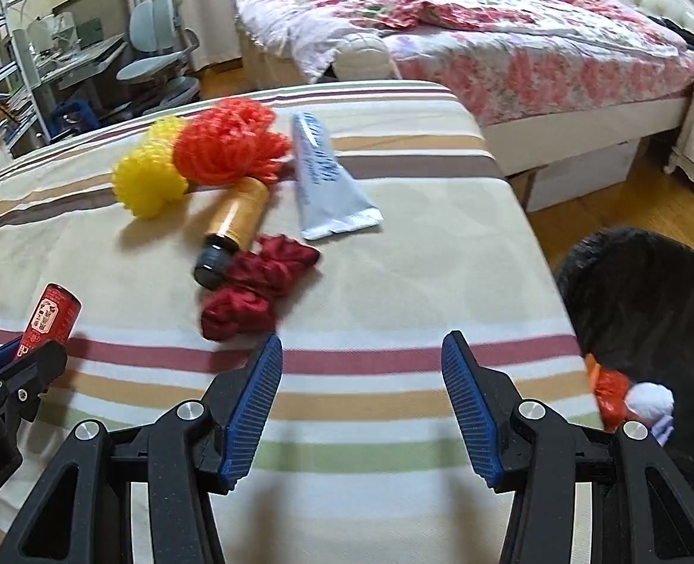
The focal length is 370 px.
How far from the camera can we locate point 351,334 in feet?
0.530

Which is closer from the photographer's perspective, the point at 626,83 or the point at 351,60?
the point at 351,60

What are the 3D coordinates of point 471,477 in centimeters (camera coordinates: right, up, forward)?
(4.5, -7.4, 11.8)

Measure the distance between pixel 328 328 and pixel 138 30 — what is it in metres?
2.622

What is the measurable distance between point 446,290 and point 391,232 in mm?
48

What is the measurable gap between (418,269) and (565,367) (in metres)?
0.088

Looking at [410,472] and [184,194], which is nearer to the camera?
[410,472]

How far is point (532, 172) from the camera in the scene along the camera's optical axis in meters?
0.950

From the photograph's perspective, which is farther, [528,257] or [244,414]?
[528,257]

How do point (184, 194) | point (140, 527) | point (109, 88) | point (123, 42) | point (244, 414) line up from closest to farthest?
point (244, 414), point (140, 527), point (184, 194), point (123, 42), point (109, 88)

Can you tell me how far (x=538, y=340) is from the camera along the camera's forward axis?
15.2 centimetres

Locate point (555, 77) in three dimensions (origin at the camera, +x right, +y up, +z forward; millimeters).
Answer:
(491, 473, 663)

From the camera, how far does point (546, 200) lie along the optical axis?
1084 mm

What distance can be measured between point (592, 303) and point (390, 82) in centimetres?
32.0

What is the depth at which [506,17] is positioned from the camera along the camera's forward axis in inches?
24.68

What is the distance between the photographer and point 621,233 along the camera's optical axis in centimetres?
27.2

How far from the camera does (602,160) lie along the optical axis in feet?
3.362

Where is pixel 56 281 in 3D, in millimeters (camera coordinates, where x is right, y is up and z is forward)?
(-204, -5, 198)

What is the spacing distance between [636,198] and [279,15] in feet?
4.801

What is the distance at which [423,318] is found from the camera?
0.539 ft

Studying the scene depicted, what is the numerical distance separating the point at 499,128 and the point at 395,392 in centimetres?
77.8

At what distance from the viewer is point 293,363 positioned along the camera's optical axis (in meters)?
0.154

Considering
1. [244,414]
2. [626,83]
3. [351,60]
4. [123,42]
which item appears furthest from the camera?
[123,42]
